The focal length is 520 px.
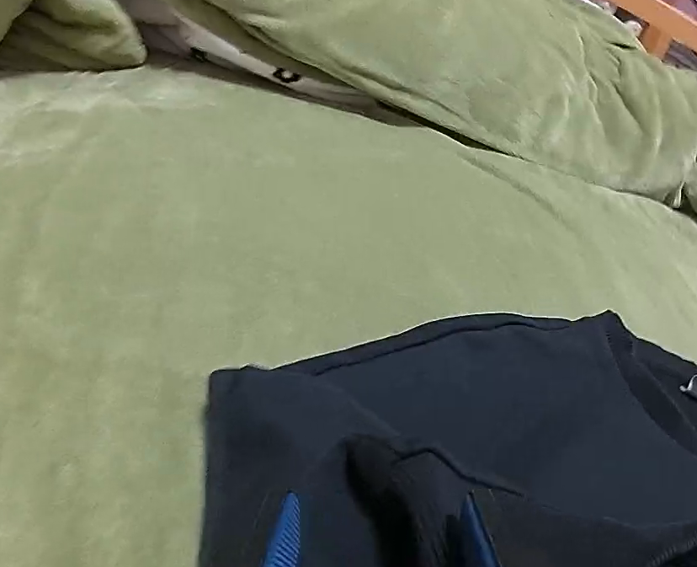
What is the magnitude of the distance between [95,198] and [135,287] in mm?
92

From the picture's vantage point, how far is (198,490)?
0.177 m

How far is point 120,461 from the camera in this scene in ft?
0.585

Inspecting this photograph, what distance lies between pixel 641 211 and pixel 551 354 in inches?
13.26

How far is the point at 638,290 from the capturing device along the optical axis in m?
0.374

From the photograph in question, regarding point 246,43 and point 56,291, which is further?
point 246,43

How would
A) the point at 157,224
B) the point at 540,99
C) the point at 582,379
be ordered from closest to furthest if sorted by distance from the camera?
the point at 582,379
the point at 157,224
the point at 540,99

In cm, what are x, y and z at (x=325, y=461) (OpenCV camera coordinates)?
(-0.8, 5.6, 15.8)

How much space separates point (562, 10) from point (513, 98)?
0.909ft

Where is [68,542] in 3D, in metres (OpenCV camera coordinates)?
(-0.102, 0.086, 0.148)

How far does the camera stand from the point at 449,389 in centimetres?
22.8

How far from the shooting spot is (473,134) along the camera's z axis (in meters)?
0.493

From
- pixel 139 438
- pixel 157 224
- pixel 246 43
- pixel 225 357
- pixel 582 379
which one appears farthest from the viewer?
pixel 246 43

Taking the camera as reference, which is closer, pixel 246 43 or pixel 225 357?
pixel 225 357

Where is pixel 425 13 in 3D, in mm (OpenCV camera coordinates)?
(74, -284, 485)

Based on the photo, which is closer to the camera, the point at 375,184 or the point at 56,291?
the point at 56,291

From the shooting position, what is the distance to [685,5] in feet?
5.052

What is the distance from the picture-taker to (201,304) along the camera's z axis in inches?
9.92

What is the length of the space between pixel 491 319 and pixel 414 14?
364 millimetres

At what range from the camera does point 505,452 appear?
210 mm

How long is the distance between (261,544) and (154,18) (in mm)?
552

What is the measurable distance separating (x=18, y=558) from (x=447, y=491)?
0.494 feet

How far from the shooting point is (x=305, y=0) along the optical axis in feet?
1.473
